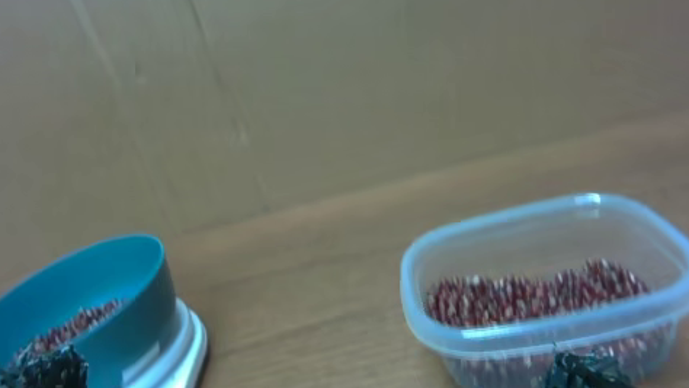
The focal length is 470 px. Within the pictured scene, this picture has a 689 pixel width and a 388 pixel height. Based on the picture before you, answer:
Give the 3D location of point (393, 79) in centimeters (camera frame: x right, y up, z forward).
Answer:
(5.8, 14.0, 58.1)

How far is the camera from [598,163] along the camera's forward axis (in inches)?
20.42

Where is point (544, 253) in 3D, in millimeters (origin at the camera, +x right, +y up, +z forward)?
(142, -42, 342)

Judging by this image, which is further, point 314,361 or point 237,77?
point 237,77

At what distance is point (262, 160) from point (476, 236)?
36.1 centimetres

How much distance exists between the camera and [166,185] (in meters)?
0.65

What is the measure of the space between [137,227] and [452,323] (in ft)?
1.72

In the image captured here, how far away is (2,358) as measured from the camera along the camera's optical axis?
36.2 cm

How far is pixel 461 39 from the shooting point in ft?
1.84

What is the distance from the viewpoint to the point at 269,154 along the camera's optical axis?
624mm

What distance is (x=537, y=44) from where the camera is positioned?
0.56 m

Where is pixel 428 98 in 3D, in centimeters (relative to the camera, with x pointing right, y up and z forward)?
(10.2, 11.8, 58.9)

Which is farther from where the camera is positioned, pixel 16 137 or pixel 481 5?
pixel 16 137

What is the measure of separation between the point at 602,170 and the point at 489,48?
0.19 m

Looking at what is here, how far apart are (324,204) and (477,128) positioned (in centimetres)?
21.6

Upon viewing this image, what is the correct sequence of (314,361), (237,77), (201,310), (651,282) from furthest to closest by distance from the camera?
(237,77) > (201,310) > (314,361) > (651,282)

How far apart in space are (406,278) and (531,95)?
0.38 meters

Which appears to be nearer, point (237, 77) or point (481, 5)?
point (481, 5)

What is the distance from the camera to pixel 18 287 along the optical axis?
15.70 inches

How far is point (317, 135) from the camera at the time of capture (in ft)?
2.01

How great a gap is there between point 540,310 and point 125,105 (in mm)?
540

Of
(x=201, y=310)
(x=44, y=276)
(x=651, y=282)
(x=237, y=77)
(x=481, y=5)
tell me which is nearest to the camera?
(x=651, y=282)

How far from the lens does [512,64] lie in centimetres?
57.1
